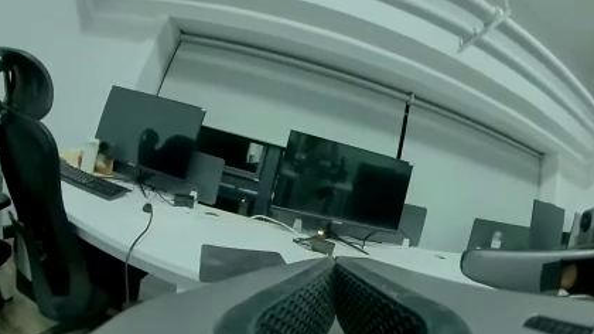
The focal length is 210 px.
Query: Hey, how wide's the dark monitor at pixel x=347, y=181? Use a full sentence.
Result: The dark monitor at pixel x=347, y=181 is approximately 0.333 metres in width.
Query: the depth at the dark monitor at pixel x=347, y=181? Use a full sentence.
Result: Looking through the camera, the dark monitor at pixel x=347, y=181 is about 0.930 metres away.
Query: i need the depth for the desk mat at pixel x=243, y=261
Use a full sentence.
Result: By my estimate, the desk mat at pixel x=243, y=261 is 0.560 metres from the camera.
Query: Longest side of the dark monitor at pixel x=347, y=181 — how long? Use a full sentence.
Result: The longest side of the dark monitor at pixel x=347, y=181 is approximately 0.607 metres.
